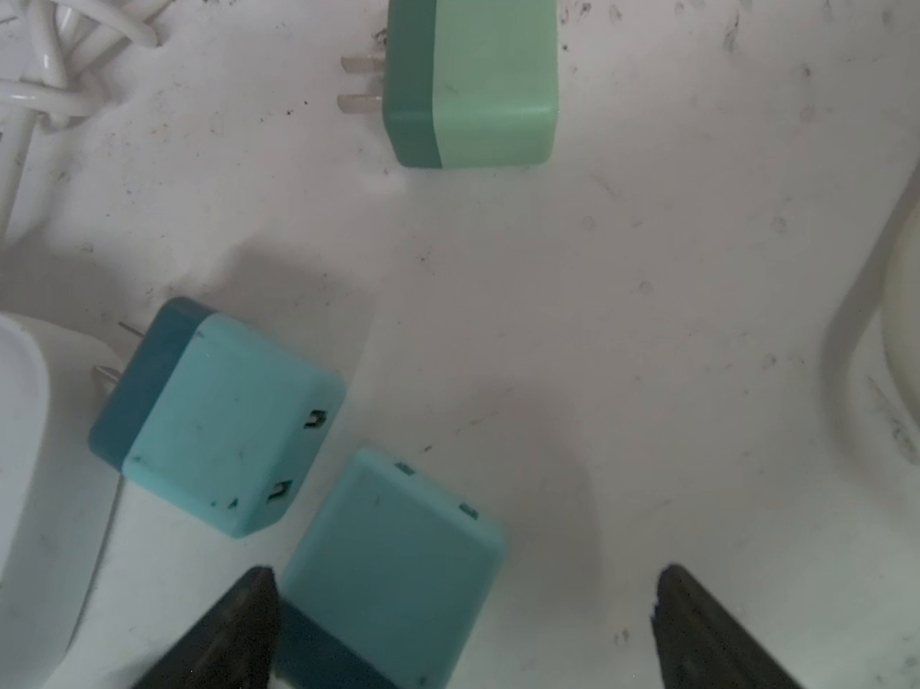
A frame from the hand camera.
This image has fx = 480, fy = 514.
In this frame, does nudging the gripper right put more distance between it and the teal plug seen at <220, 410>?

yes

Which horizontal direction does the teal plug seen at <220, 410> take toward the green plug seen at <466, 106> in this image, right or left?

right

To get to the green plug seen at <466, 106>, what vertical direction in the photo does the teal plug seen at <220, 410> need to move in?

up

